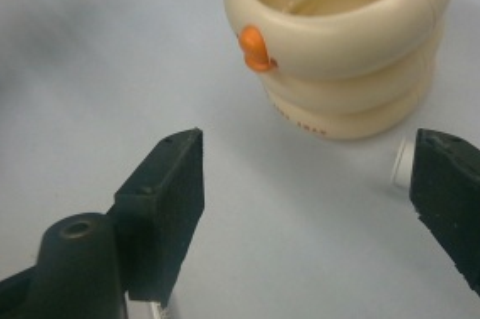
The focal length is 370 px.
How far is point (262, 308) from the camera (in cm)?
19.5
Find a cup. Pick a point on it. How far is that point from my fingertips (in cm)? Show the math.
Where the fingertips would meet: pixel (303, 154), depth ≈ 11.2 cm
Cup: pixel (340, 32), depth ≈ 13.7 cm
Ahead = object depth - fingertip depth = 13.7 - 11.2 = 2.5 cm
Right of the fingertips ≈ 1.6 cm
Down from the fingertips ≈ -4.4 cm
Total distance = sqrt(ahead^2 + right^2 + down^2) = sqrt(2.5^2 + 1.6^2 + (-4.4)^2) = 5.3 cm
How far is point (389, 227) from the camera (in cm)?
19.6
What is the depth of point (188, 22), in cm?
29.8
